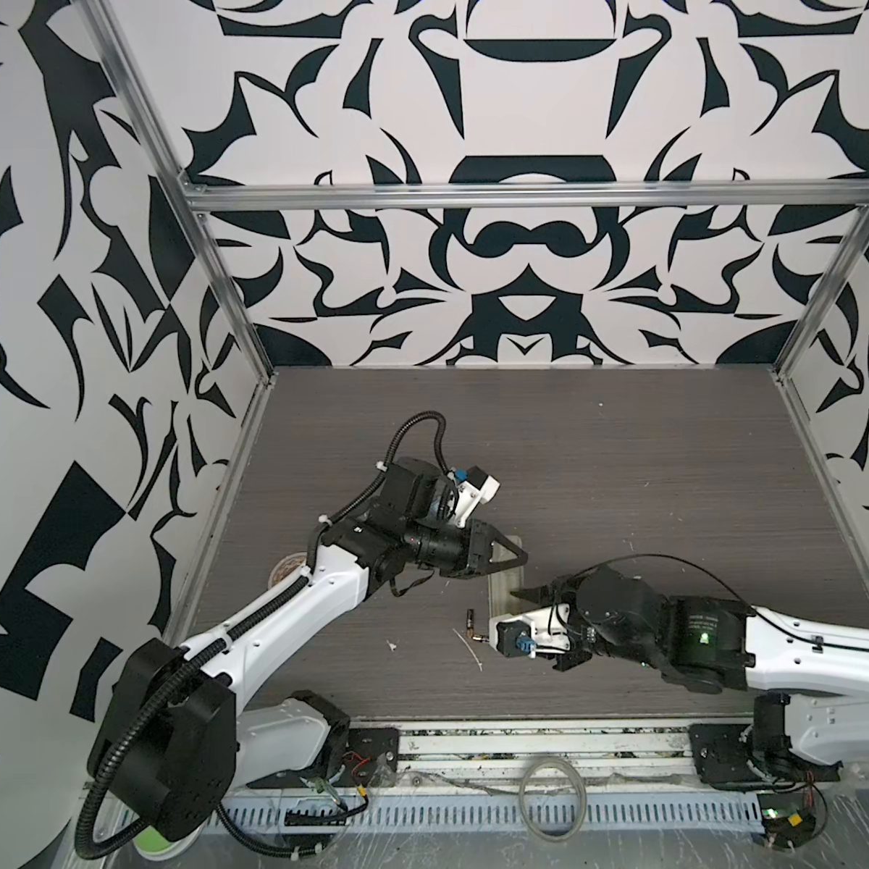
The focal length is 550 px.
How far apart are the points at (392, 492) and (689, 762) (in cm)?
56.5
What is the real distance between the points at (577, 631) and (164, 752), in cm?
38.9
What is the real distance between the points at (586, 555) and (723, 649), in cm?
44.1
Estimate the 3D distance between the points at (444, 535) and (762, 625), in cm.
36.7
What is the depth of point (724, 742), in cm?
75.7
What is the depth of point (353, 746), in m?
0.756
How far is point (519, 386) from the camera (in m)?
1.238
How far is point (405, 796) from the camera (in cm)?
72.5
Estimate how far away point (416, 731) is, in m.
0.783
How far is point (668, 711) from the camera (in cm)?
79.2
